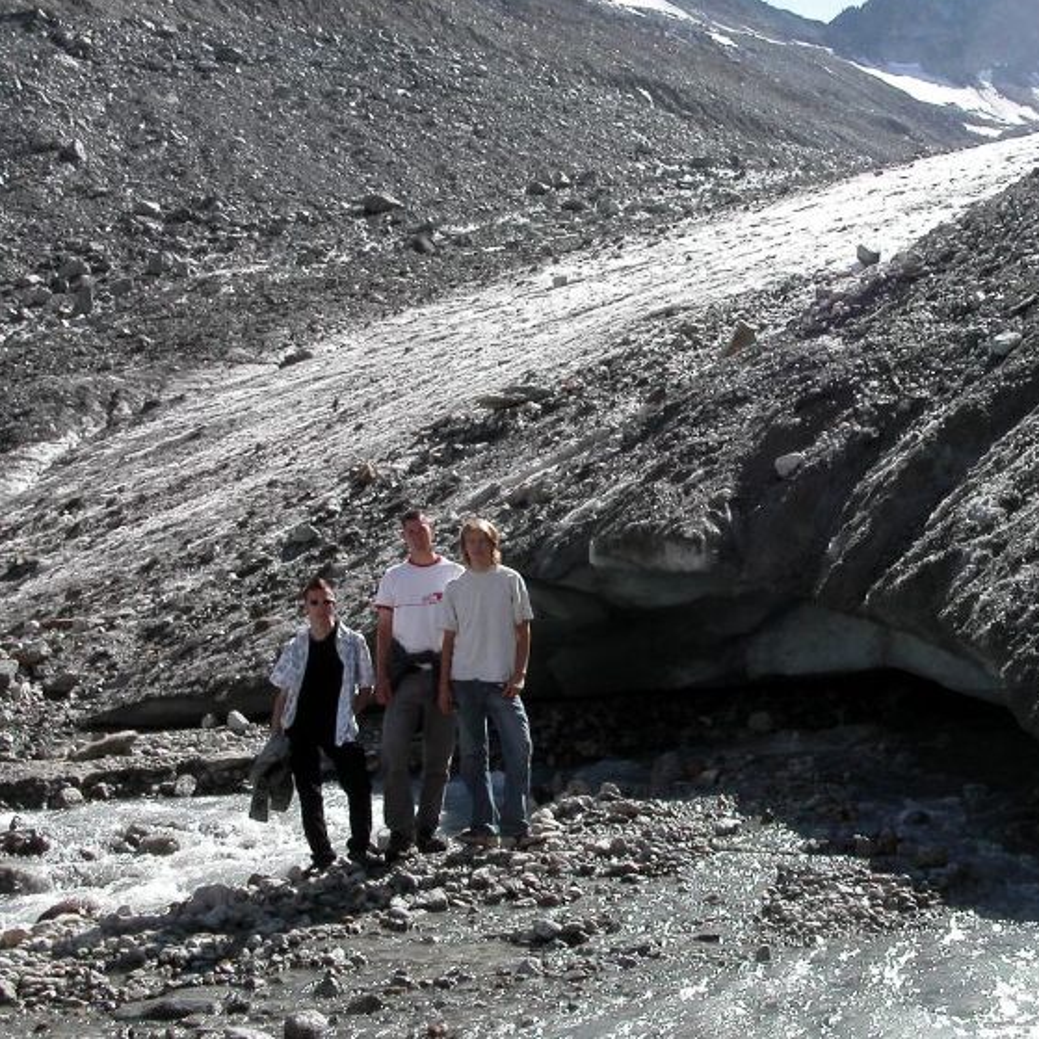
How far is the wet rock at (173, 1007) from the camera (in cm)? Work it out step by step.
Edges: (115, 1018), (220, 997)
True span ≈ 37.2 cm
Span in pixels = √((220 - 115)² + (1018 - 997)²) = 107 px
Focal length ≈ 1860 px
Distance from the camera = focal length · true span / span in pixels = 1860 · 37.2 / 107 = 646.7 cm
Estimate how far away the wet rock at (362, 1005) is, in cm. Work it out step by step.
Edges: (346, 1006), (385, 1006)
True span ≈ 13.4 cm
Span in pixels = 385 - 346 = 39 px
Distance from the camera = focal length · true span / span in pixels = 1860 · 13.4 / 39 = 639.1 cm
